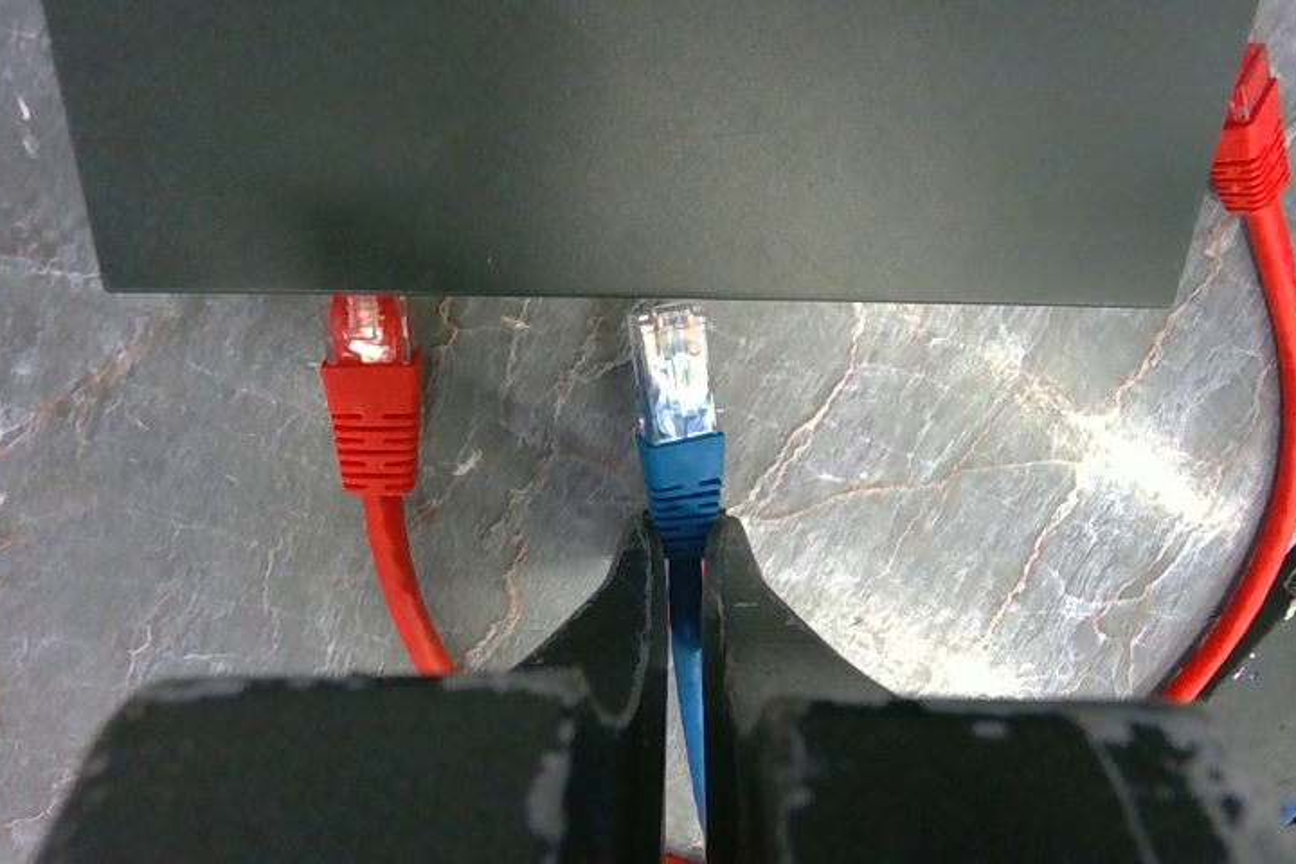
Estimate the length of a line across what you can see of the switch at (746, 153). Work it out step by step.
Physical size: about 15.2 cm
Endpoints: (76, 153), (1212, 153)
Size in the image = 1212 - 76 = 1136 px
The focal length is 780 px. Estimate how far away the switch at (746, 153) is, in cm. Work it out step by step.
Distance = focal length * physical size / size in the image = 780 * 15.2 / 1136 = 10.4 cm
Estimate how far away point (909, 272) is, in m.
0.12
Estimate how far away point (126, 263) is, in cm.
9.4
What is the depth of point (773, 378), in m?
0.15
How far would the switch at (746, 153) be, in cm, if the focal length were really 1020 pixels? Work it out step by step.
Distance = focal length * physical size / size in the image = 1020 * 15.2 / 1136 = 13.6 cm
